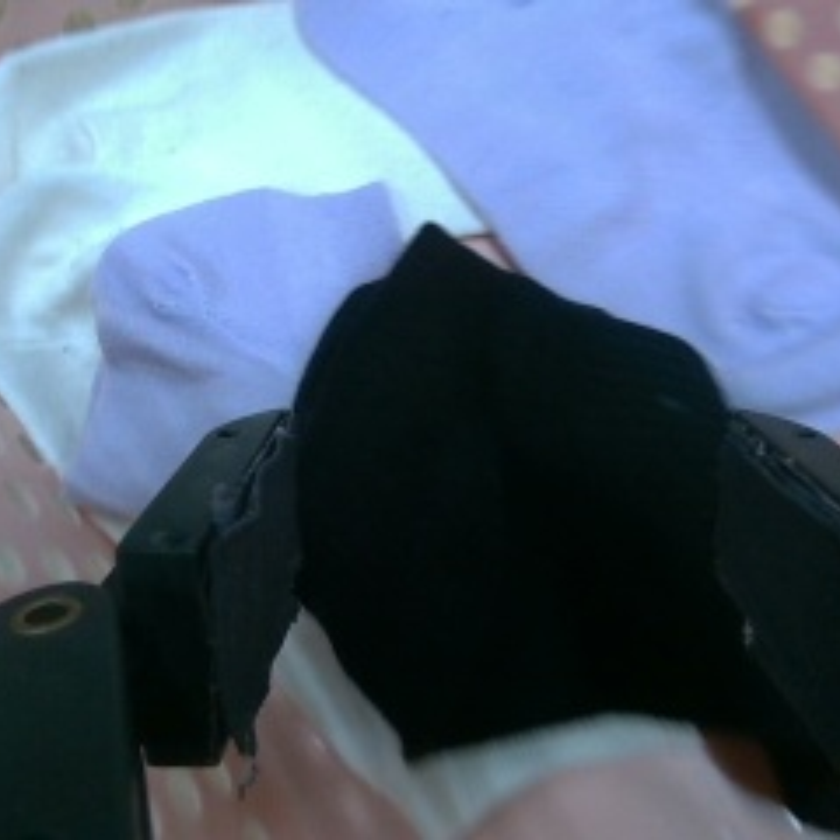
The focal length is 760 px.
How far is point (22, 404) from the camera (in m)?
0.166
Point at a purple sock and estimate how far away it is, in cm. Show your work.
Position in the image: (225, 278)
Edge pixels: (92, 399), (384, 193)
Apparent size = √((384 - 92)² + (399 - 193)²) = 357 px
Physical size ≈ 8.2 cm
Depth = focal length × physical size / apparent size = 760 × 8.2 / 357 = 17.5 cm
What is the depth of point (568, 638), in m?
0.138
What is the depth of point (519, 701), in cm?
13.6
